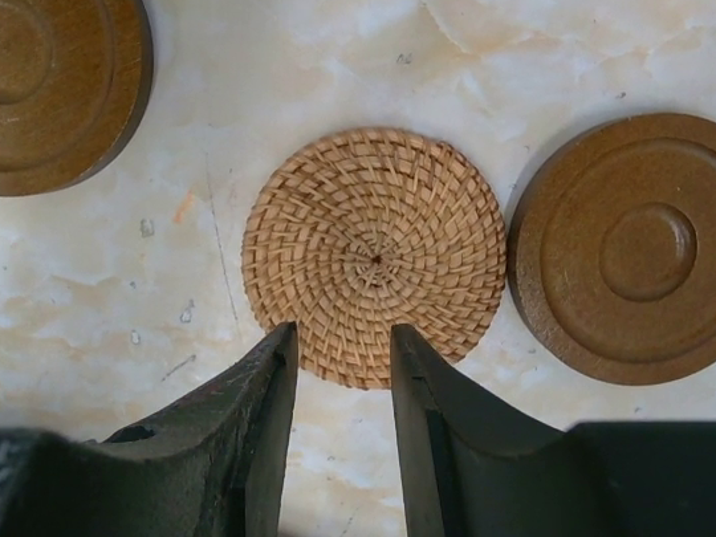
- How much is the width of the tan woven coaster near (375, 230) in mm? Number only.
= 106
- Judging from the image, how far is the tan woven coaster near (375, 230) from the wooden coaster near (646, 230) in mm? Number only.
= 108
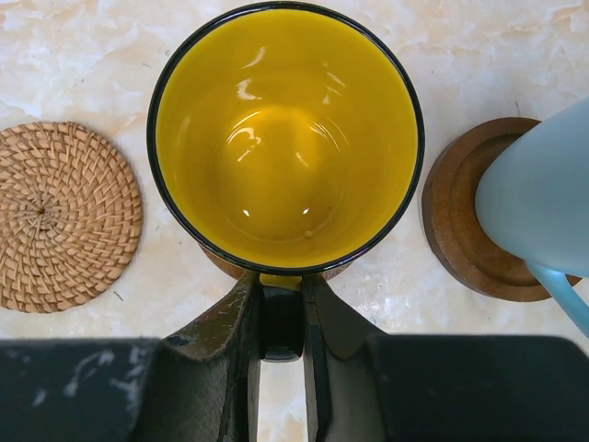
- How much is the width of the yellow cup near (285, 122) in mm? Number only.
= 88
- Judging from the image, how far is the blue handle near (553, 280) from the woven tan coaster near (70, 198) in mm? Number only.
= 259
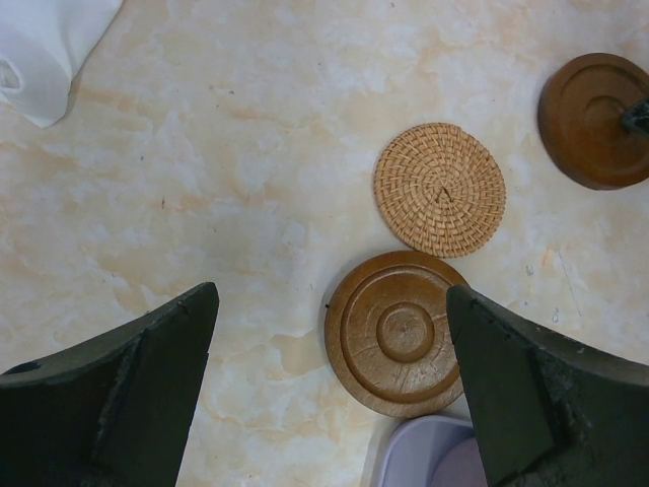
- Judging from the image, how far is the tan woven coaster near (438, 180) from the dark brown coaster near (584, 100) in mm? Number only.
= 139
